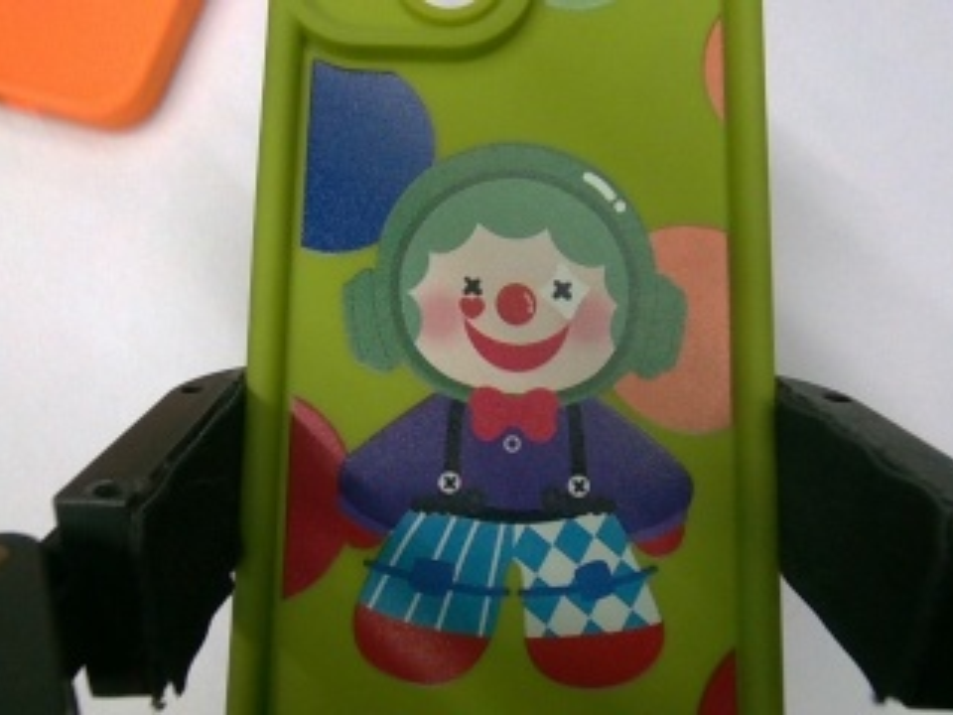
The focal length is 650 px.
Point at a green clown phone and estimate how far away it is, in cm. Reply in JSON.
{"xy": [510, 558], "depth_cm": 7.6}
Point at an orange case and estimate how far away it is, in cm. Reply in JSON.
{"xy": [75, 58], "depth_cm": 18.7}
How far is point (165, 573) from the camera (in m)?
0.061
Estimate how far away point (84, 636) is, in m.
0.060
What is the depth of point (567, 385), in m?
0.078
